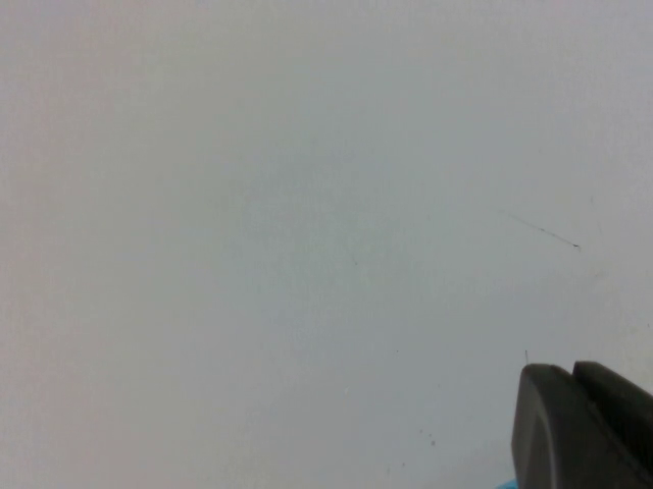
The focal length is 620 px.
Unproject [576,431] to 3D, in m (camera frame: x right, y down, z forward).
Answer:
(0.034, 0.025, 0.086)

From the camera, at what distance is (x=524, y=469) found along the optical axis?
10.9cm

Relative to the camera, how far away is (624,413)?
93 millimetres

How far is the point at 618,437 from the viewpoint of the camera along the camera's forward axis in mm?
88

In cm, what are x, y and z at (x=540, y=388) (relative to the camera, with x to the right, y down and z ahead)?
(3.5, 2.3, 10.3)

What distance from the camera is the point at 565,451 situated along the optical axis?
8.2cm

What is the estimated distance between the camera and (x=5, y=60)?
1.326 ft

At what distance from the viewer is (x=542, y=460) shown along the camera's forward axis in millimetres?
98

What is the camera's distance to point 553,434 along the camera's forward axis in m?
0.09

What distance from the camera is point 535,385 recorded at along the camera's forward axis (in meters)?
0.10

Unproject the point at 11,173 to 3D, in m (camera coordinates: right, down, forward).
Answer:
(-0.202, -0.050, 0.399)

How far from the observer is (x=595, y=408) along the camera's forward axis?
0.312 feet
